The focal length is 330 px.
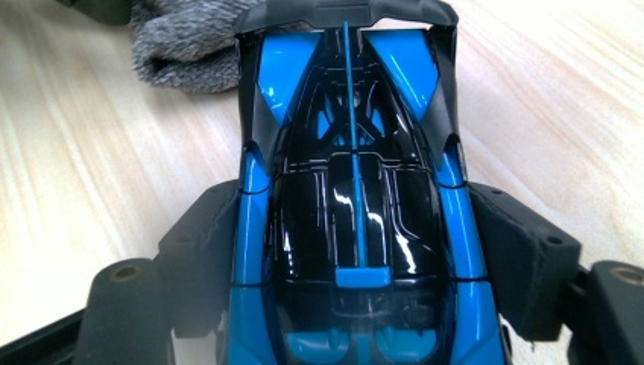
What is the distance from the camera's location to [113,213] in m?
0.138

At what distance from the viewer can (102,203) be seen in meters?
0.140

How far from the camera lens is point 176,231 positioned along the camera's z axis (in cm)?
6.8

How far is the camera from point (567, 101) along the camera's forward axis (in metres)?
0.141

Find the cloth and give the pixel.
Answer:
(183, 46)

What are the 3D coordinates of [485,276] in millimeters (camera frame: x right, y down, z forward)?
(38, 22, 76)

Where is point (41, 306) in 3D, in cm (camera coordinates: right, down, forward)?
(-10.6, 4.7, 12.4)

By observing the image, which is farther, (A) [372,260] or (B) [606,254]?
(B) [606,254]

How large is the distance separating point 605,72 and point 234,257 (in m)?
0.175

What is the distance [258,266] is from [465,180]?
0.180 feet

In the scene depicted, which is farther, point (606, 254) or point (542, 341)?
point (606, 254)

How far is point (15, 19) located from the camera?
195mm

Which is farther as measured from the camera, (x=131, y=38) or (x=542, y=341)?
(x=131, y=38)

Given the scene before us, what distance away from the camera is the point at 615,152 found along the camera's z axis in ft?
0.426

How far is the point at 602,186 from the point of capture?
0.125 meters

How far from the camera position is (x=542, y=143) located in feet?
0.440

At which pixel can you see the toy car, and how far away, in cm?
[353, 189], 8.1 cm

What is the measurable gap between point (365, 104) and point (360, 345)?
0.192ft

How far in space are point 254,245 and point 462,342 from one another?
0.051 meters
